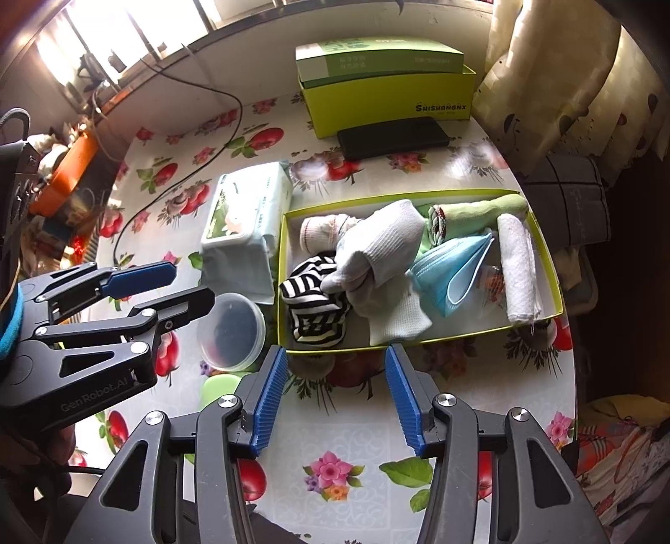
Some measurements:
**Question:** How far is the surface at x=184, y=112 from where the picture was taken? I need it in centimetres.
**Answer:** 42.7

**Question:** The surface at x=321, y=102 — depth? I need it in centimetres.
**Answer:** 30.7

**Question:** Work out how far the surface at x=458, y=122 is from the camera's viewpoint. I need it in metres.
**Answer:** 0.342

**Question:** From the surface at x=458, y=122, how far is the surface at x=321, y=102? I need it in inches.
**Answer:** 9.3

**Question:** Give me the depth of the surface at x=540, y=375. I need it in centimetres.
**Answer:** 19.3

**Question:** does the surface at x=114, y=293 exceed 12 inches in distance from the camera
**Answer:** No.

